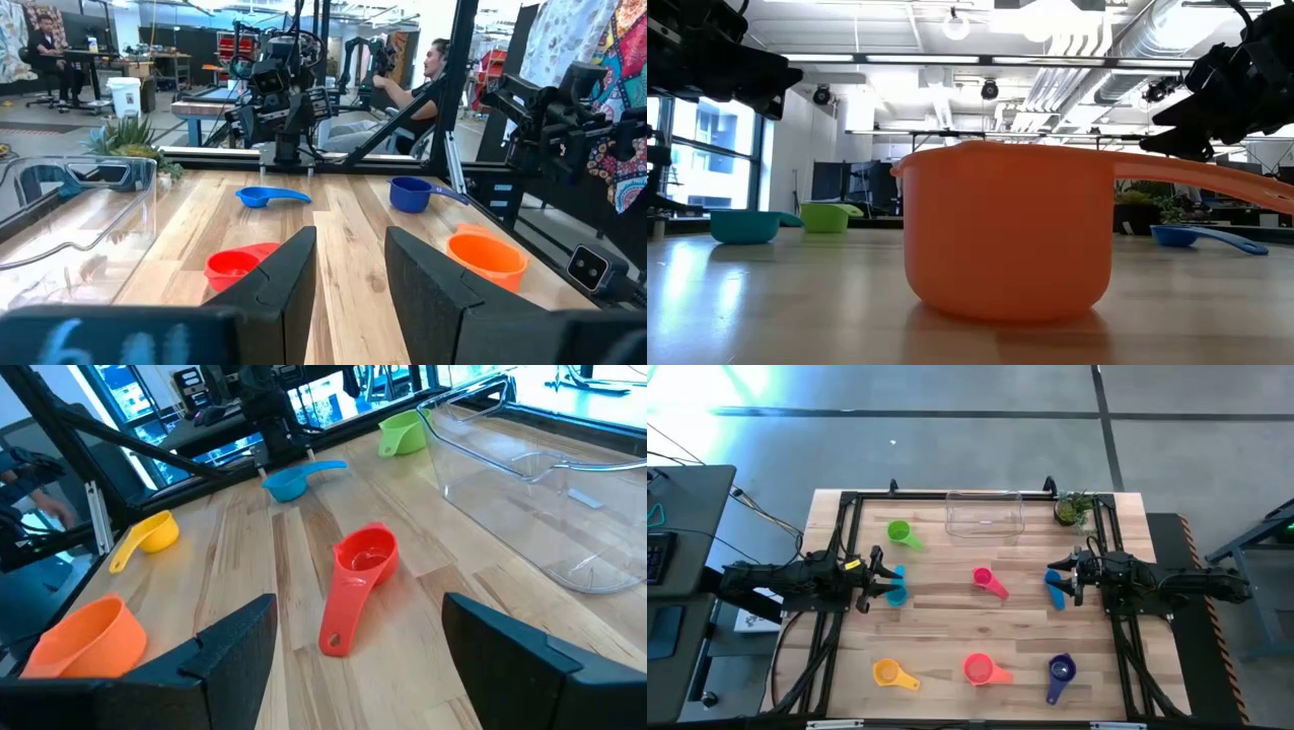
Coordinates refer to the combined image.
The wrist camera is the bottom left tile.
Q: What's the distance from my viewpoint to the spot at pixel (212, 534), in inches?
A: 21.3 in
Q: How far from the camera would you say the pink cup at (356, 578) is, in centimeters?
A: 29.2 cm
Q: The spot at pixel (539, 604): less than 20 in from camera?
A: yes
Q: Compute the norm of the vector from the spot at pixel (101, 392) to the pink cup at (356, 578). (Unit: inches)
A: 137.6 in
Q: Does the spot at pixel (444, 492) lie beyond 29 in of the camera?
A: no
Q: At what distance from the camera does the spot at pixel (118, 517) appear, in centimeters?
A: 71.5 cm
